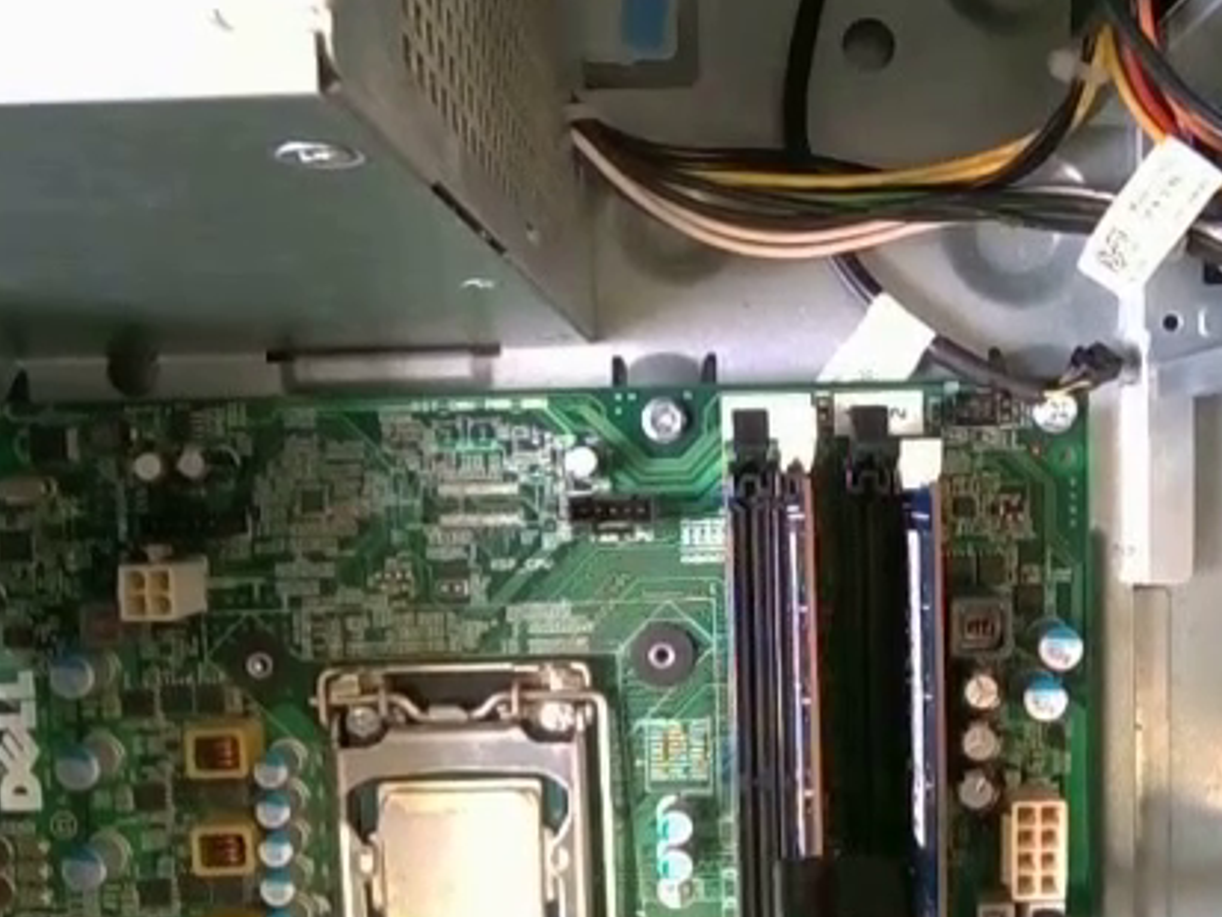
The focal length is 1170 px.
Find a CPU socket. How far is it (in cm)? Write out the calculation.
Position in the image: (474, 758)
Edges: (343, 844), (597, 836)
Span in the image = sqrt((597 - 343)^2 + (844 - 836)^2) = 254 px
Physical span: about 4.7 cm
Depth = focal length * physical span / span in the image = 1170 * 4.7 / 254 = 21.6 cm
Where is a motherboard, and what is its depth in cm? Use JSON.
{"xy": [255, 738], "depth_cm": 21.4}
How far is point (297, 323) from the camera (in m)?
0.18
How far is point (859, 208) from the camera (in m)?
0.21
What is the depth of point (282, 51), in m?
0.07
